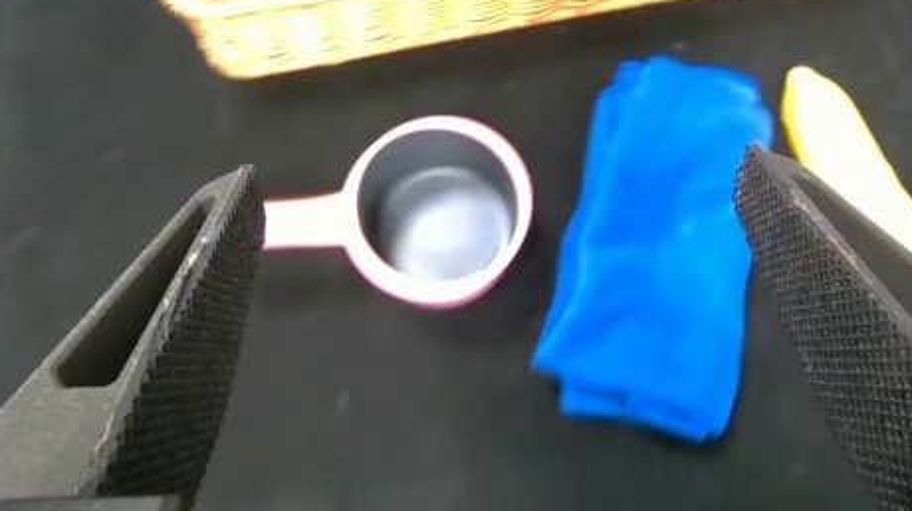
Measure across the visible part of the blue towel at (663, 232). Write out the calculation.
True size ~ 18.2 cm
Edges: (625, 420), (697, 67)
Size in pixels = sqrt((697 - 625)**2 + (420 - 67)**2) = 360 px
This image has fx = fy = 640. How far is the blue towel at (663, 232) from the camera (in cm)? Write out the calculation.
Distance from the camera = focal length * true size / size in pixels = 640 * 18.2 / 360 = 32.4 cm
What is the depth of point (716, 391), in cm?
29.6
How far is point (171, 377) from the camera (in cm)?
8.2
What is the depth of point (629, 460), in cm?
31.6
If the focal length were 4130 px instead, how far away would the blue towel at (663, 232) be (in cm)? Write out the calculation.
Distance from the camera = focal length * true size / size in pixels = 4130 * 18.2 / 360 = 208.8 cm
